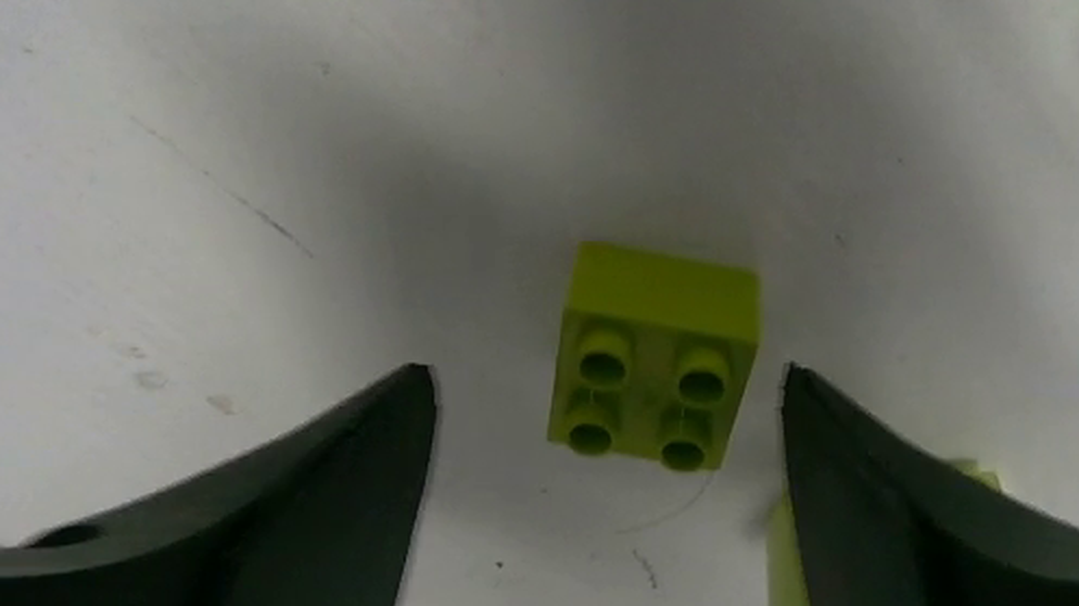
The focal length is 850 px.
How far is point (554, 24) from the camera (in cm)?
12.4
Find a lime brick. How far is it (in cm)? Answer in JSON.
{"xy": [658, 357], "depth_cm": 13.7}
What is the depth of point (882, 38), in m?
0.12
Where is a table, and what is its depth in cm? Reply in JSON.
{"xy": [209, 14], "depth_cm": 12.8}
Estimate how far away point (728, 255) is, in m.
0.14
